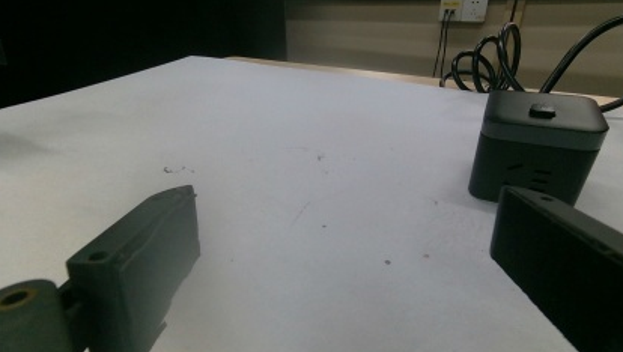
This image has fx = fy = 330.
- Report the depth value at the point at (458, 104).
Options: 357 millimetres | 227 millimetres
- 357 millimetres
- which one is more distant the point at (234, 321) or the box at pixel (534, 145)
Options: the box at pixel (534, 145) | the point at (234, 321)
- the box at pixel (534, 145)
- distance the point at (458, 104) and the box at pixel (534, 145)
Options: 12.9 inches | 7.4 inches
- 7.4 inches
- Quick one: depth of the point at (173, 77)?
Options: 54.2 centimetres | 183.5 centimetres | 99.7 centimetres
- 54.2 centimetres
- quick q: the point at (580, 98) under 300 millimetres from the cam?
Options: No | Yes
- Yes
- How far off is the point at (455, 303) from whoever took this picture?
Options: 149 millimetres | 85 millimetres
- 149 millimetres
